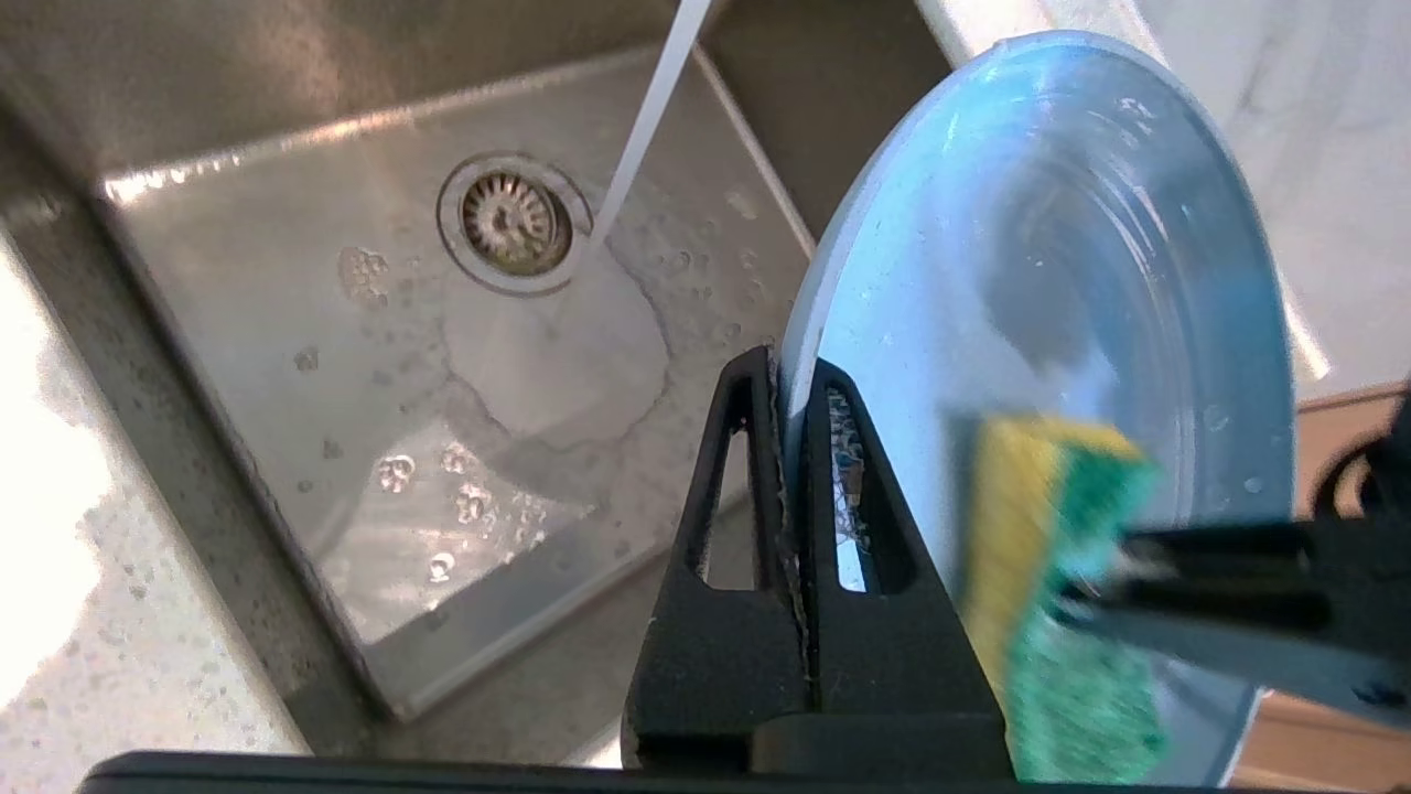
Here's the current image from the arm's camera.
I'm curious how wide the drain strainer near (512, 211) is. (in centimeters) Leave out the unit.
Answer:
9.8
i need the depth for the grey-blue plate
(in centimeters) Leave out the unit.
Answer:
18.4
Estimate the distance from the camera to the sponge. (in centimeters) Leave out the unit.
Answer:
18.1
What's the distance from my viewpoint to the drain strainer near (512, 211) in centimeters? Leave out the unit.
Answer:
52.4
